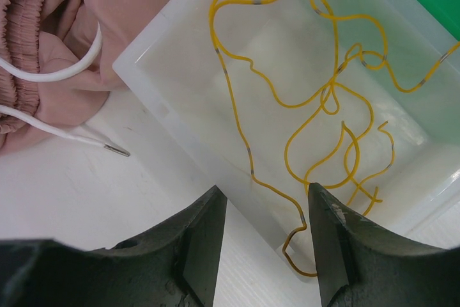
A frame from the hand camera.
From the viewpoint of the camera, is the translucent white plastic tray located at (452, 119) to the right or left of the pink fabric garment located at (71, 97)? Right.
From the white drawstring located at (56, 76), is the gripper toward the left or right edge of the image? Right.
